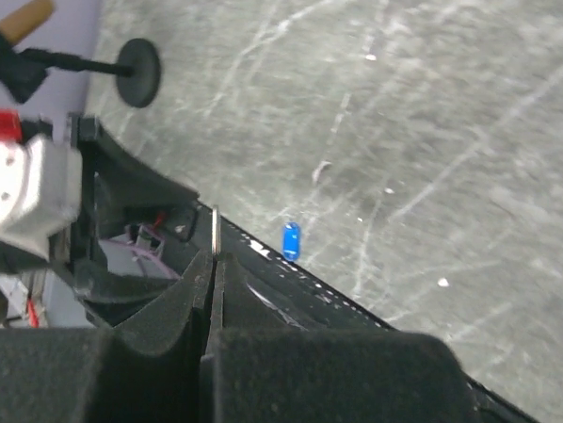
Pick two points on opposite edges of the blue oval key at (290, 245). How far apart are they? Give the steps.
Actual size ≈ 4.8 cm
Edge pixels: (290, 222), (290, 260)
Size in pixels = 260 - 222 = 38 px
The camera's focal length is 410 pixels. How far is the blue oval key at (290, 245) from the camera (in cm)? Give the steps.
Depth = focal length * actual size / size in pixels = 410 * 4.8 / 38 = 51.8 cm
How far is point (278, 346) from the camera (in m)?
0.033
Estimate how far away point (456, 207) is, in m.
0.396
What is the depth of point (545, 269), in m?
0.355
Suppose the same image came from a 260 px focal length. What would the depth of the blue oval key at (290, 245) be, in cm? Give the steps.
Depth = focal length * actual size / size in pixels = 260 * 4.8 / 38 = 32.8 cm
